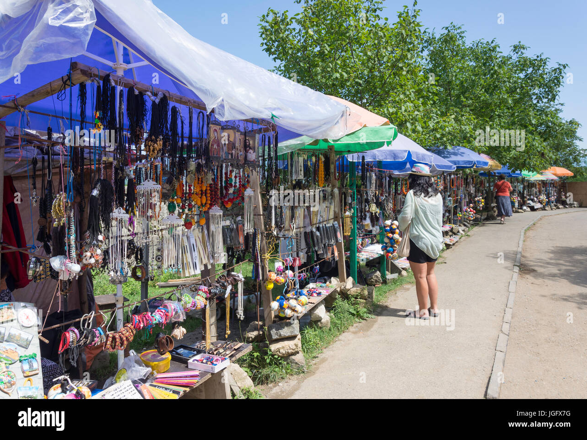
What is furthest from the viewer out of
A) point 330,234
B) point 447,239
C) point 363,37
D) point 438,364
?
point 447,239

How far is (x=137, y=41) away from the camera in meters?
2.28

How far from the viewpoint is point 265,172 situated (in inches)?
183

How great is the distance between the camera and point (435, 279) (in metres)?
5.59

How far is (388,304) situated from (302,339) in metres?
2.29

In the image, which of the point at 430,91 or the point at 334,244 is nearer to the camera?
the point at 334,244

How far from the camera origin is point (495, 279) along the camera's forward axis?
25.9ft

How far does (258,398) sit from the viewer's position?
3.72m

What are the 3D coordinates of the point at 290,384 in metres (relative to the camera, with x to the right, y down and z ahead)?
(-0.03, 1.74, 4.09)

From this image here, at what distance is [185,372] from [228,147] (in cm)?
210

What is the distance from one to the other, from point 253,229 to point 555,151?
81.5 feet

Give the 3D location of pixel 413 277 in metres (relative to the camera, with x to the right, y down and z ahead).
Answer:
(2.64, 1.27, 8.50)

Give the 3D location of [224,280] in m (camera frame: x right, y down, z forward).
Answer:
(-0.74, 0.66, 4.17)

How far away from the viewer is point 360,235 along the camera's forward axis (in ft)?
25.5

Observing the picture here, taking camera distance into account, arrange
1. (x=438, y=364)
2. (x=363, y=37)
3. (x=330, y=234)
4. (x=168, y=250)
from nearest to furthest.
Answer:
1. (x=168, y=250)
2. (x=438, y=364)
3. (x=330, y=234)
4. (x=363, y=37)

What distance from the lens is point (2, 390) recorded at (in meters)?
2.20

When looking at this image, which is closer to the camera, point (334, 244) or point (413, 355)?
point (413, 355)

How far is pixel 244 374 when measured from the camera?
3.88 meters

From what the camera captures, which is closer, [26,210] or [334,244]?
[26,210]

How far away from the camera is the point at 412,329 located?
5395mm

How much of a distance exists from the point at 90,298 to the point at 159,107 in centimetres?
258

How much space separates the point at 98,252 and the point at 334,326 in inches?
136

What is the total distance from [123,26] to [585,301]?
25.1 feet
